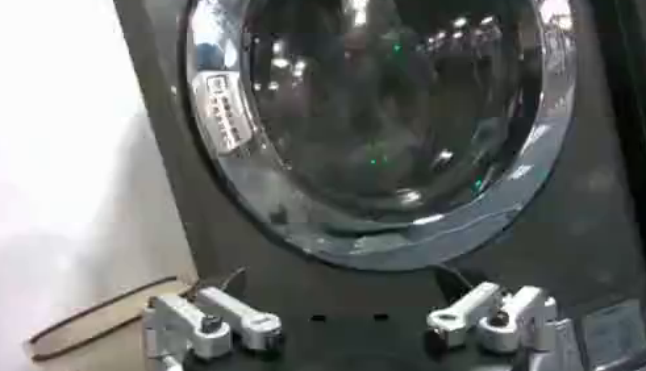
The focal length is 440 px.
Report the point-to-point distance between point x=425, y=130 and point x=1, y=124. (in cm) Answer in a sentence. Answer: It's about 129 cm.
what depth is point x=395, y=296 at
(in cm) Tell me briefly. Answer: Roughly 66 cm.
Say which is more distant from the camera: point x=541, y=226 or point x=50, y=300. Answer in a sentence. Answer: The farther one is point x=50, y=300.
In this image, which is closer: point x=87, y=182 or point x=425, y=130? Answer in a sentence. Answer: Point x=425, y=130 is the nearer one.
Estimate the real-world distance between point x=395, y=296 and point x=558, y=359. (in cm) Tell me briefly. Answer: Roughly 28 cm in a straight line.
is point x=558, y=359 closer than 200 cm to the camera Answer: Yes
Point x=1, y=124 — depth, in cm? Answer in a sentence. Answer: Point x=1, y=124 sits about 130 cm away.
